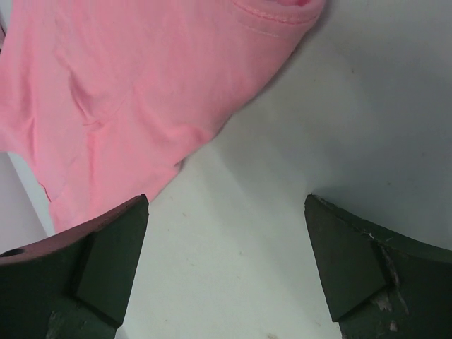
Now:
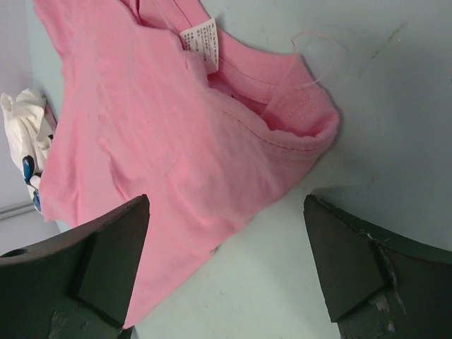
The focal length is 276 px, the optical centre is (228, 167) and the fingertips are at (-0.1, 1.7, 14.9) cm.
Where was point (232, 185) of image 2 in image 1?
[203, 85]
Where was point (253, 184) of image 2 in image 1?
[227, 81]
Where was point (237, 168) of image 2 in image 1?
[209, 64]
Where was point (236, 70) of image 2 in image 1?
out of view
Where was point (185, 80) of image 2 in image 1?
out of view
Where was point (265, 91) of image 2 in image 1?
out of view
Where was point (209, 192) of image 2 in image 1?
[178, 98]
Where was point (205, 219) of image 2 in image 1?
[171, 129]
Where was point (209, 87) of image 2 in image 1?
out of view
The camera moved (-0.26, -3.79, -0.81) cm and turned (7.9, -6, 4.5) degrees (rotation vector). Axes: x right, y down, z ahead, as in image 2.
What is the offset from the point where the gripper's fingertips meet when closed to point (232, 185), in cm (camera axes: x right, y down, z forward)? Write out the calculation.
Match in image 1: (203, 85)
Lens distortion: small
With the camera's turn undone = (203, 85) rotated by (-7.9, 6, -4.5) degrees = (228, 126)
Shift in y = 126 - 185 = -59 px
Pixels from centre = 126 - 167 = -41 px
Depth = (focal length × move down - pixels from centre × move ahead) / shift = (276 × (-3.79) - (-41) × (-0.81)) / (-59) = (-1046.04 - 33.21) / (-59) = -1079.25 / (-59) = 18.3 cm
Right of the camera = (x - centre x) × depth / focal length = (232 - 228) × 18.3 / 276 = 0.3 cm
Down from the camera = (y - centre y) × depth / focal length = (185 - 167) × 18.3 / 276 = 1.2 cm
From the fingertips = (right, down, depth) - fingertips = (0.3, 1.2, 18.3) - (-0.1, 1.7, 14.9) = (0.4, -0.5, 3.4) cm
Would the fingertips close on that exact spot? no
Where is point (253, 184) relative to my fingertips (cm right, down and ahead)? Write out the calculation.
Match in image 1: (227, 81)
Lens distortion: small
With the camera's turn undone = (227, 81) rotated by (-7.9, 6, -4.5) degrees = (250, 120)
Shift in y = 120 - 184 = -64 px
Pixels from centre = 120 - 167 = -47 px
Depth = (focal length × move down - pixels from centre × move ahead) / shift = (276 × (-3.79) - (-47) × (-0.81)) / (-64) = (-1046.04 - 38.07) / (-64) = -1084.11 / (-64) = 16.9 cm
Right of the camera = (x - centre x) × depth / focal length = (253 - 228) × 16.9 / 276 = 1.5 cm
Down from the camera = (y - centre y) × depth / focal length = (184 - 167) × 16.9 / 276 = 1.0 cm
From the fingertips = (right, down, depth) - fingertips = (1.5, 1.0, 16.9) - (-0.1, 1.7, 14.9) = (1.6, -0.7, 2.0) cm
Would the fingertips close on that exact spot? no
